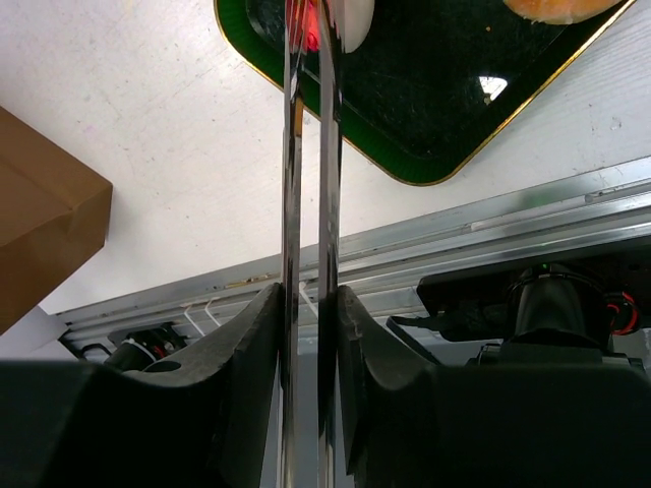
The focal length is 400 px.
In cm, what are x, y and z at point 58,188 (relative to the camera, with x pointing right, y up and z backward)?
(-26.2, 6.0, -38.7)

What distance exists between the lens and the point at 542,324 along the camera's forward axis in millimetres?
237

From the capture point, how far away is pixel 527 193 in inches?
10.24

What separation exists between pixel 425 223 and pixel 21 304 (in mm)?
379

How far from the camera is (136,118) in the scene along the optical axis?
0.358 metres

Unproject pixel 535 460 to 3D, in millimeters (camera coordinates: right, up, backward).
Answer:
(16, -16, -30)

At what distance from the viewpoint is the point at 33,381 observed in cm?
3.3

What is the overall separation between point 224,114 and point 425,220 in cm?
17.9

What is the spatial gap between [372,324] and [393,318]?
0.278m

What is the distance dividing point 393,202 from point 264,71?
12.9 cm

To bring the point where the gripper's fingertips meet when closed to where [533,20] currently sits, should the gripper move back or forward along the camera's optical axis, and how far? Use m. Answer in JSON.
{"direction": "forward", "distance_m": 0.033}

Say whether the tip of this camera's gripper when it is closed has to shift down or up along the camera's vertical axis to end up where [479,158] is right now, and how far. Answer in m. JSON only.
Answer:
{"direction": "up", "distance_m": 0.076}

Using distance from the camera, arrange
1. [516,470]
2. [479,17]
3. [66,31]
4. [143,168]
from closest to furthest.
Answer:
[516,470] < [479,17] < [66,31] < [143,168]

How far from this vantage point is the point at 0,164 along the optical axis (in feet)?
1.192

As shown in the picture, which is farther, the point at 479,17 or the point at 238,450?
the point at 479,17

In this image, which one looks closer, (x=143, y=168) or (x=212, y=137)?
(x=212, y=137)

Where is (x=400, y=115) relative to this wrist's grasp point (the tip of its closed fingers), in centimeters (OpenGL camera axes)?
(5.5, 10.4, -10.8)

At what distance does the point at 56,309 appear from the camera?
0.752 meters

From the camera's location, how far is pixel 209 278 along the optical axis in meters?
0.474

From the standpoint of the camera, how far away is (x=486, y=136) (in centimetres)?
22.5

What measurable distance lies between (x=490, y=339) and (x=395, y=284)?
0.304 feet

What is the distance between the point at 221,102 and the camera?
0.311 m

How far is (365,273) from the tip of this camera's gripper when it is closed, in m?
0.220

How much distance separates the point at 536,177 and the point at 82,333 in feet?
2.766

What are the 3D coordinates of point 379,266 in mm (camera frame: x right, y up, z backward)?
(48, -15, -354)

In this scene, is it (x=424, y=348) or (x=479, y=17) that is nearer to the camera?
(x=479, y=17)

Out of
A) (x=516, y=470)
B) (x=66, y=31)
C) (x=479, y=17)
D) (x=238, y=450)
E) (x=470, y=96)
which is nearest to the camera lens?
(x=516, y=470)
